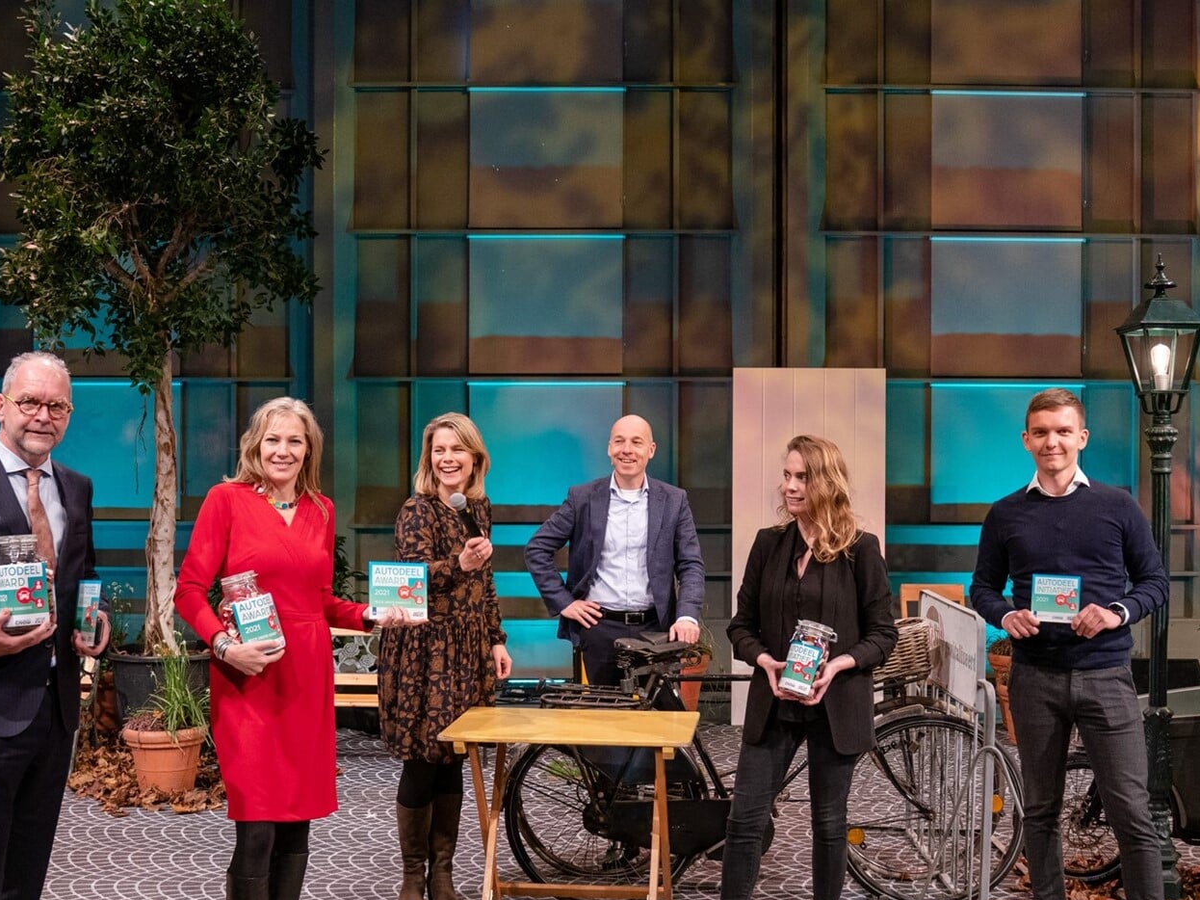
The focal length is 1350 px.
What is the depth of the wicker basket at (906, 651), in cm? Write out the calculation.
Endpoints: (906, 617), (906, 683)
Real size ≈ 22.9 cm
Apparent size = 683 − 617 = 66 px
Depth = focal length × real size / apparent size = 1350 × 22.9 / 66 = 468.4 cm
